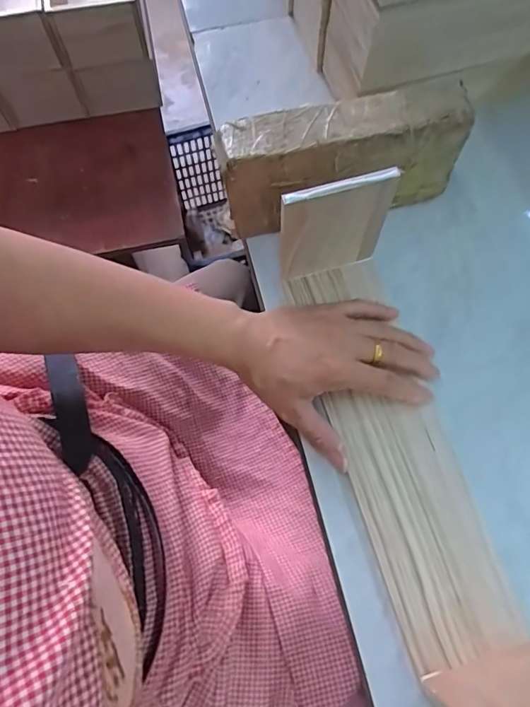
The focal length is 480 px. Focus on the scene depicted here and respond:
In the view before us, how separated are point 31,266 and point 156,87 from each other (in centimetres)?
64.4

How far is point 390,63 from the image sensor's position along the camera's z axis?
432 mm

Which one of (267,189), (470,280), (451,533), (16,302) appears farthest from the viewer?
(470,280)

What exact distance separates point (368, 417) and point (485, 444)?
0.328 ft

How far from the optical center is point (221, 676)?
0.394 meters

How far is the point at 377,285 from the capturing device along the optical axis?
1.466 ft

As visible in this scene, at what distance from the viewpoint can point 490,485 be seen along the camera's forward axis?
1.256 ft

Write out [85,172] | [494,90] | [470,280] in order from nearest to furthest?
1. [470,280]
2. [494,90]
3. [85,172]

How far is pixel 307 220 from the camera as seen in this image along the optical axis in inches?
14.42

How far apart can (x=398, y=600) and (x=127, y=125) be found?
833 millimetres

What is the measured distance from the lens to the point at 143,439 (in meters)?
0.452

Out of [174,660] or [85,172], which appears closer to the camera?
[174,660]

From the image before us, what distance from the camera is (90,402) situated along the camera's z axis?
0.441 m

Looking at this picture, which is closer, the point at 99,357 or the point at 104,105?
the point at 99,357

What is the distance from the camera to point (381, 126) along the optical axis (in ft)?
1.257

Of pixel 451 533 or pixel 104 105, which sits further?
pixel 104 105

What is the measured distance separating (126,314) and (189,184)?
0.972m

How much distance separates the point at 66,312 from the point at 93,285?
2.6 cm

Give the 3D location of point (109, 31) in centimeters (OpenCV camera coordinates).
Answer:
(-23.4, -48.5, 72.1)

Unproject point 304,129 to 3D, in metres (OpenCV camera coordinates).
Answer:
(0.031, -0.180, 0.383)

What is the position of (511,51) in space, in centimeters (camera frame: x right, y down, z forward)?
(24.0, -29.4, 46.5)

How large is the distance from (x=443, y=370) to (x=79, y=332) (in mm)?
297

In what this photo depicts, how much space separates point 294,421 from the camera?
15.16 inches
